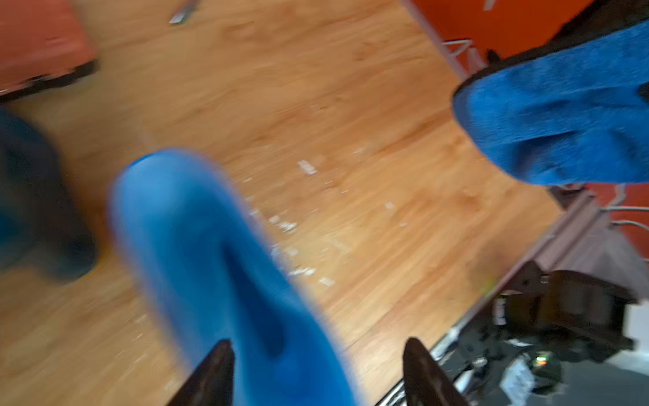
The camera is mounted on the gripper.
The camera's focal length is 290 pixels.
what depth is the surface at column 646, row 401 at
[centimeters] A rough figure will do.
48 cm

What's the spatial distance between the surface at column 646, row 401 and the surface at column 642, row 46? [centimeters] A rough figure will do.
59 cm

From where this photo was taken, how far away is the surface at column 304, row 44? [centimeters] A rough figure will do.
51 cm

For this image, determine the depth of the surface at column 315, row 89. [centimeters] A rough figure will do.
49 cm

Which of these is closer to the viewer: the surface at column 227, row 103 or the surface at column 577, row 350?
the surface at column 577, row 350

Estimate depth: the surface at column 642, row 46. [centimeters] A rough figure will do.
15 cm

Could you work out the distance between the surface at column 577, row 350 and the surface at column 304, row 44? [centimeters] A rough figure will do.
55 cm

